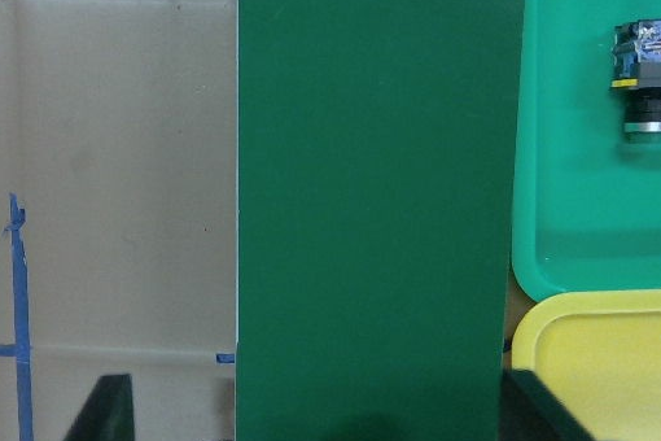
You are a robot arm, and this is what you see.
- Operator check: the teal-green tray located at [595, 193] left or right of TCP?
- right
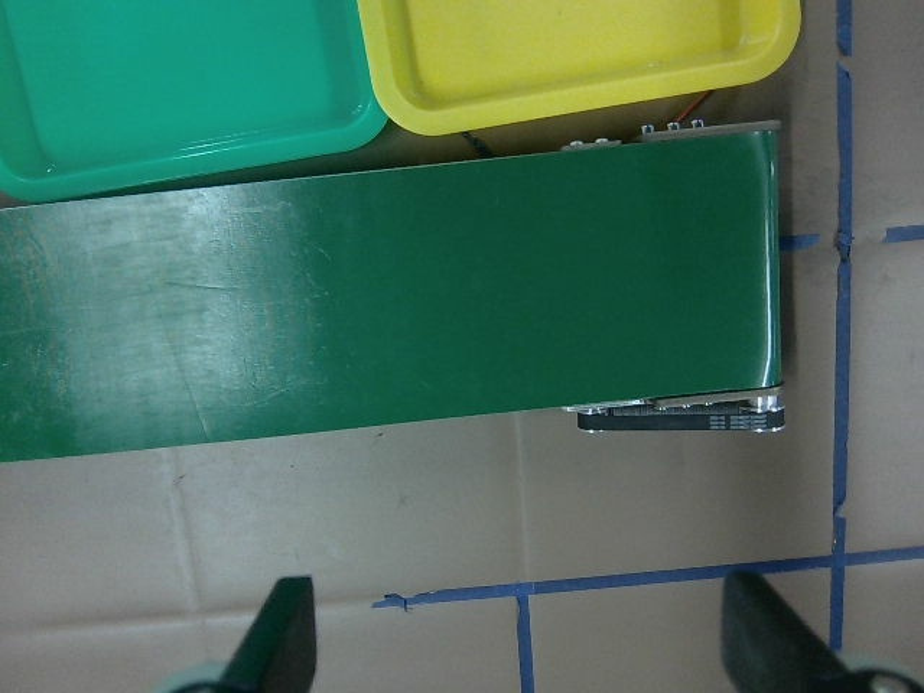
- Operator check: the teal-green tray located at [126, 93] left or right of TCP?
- left
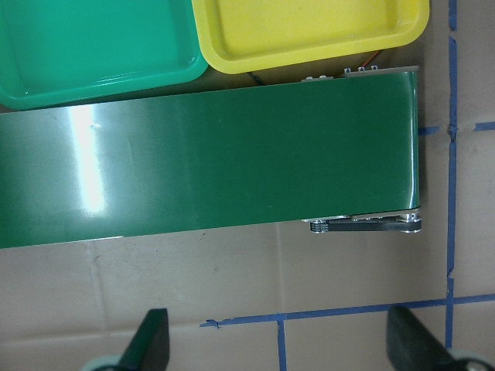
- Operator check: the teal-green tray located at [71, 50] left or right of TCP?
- left
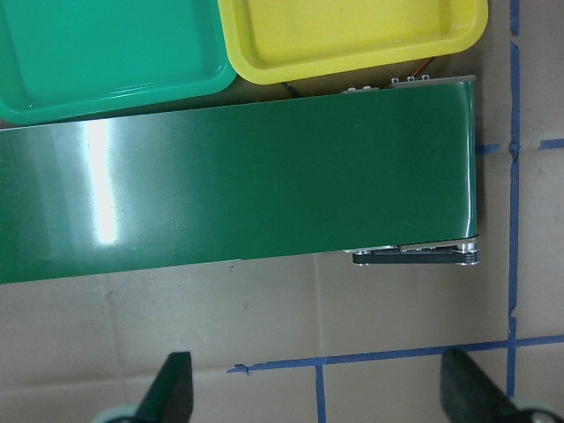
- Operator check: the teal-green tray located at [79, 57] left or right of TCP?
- left
